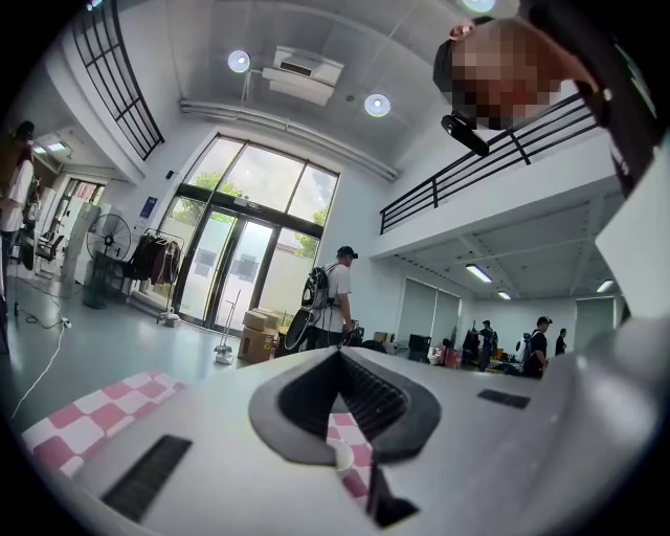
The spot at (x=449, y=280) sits 175.3 inches from the camera.
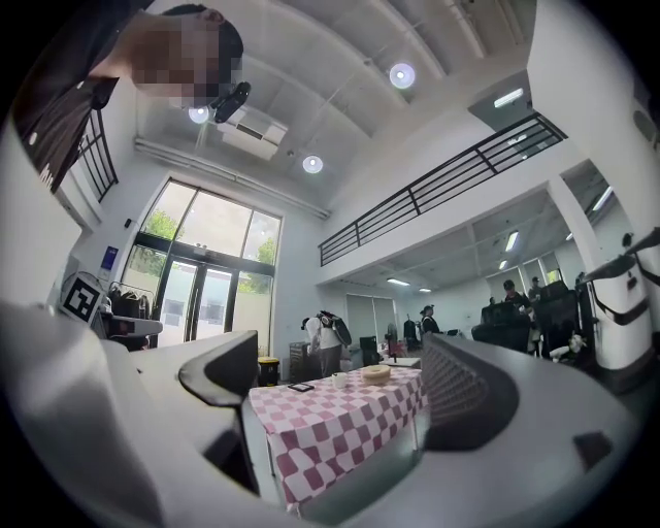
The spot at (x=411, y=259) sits 140.9 inches from the camera.
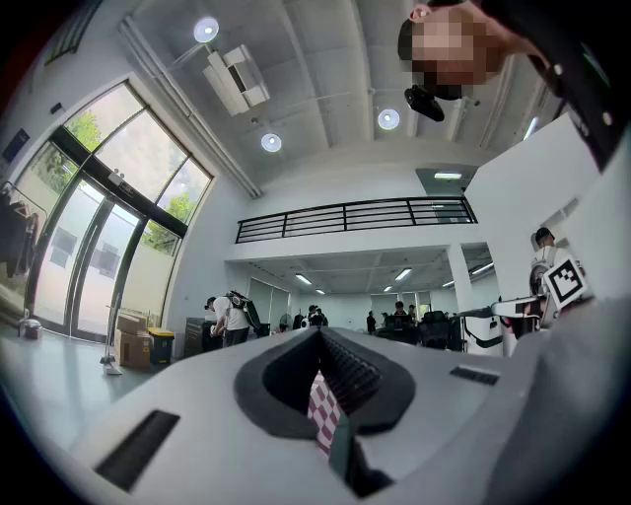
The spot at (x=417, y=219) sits 112.7 inches from the camera.
